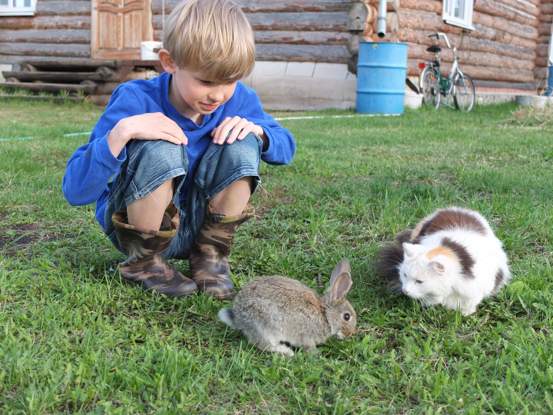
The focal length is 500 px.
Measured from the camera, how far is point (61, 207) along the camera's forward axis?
10.7 feet

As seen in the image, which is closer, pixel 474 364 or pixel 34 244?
pixel 474 364

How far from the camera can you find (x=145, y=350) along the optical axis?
178 cm

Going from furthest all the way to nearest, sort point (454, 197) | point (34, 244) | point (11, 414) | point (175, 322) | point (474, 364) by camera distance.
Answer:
point (454, 197)
point (34, 244)
point (175, 322)
point (474, 364)
point (11, 414)

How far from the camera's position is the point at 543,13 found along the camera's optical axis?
15320 millimetres

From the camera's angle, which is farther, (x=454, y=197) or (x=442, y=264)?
(x=454, y=197)

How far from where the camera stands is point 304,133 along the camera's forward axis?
20.6ft

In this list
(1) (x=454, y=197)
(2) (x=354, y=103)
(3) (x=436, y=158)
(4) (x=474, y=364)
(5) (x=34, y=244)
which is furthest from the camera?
(2) (x=354, y=103)

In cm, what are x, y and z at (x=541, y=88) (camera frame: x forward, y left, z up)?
(1590, -835, 375)

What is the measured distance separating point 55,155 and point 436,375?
4.08 meters

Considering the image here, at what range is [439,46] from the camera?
33.0 ft

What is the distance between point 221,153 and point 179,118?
0.87 ft

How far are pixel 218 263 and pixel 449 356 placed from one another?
1.11 meters

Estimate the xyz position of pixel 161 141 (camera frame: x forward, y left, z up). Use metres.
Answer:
(2.08, 0.47, 0.27)

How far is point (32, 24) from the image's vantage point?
11883mm

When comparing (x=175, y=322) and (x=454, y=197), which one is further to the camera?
(x=454, y=197)

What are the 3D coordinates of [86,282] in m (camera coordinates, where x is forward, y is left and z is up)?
(2.26, 0.85, -0.34)

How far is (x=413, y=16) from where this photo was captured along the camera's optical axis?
1005cm

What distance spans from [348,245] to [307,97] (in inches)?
322

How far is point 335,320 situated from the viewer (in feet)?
6.41

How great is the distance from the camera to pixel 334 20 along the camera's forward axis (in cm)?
991

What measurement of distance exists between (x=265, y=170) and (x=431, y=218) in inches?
76.6

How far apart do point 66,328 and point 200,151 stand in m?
0.95
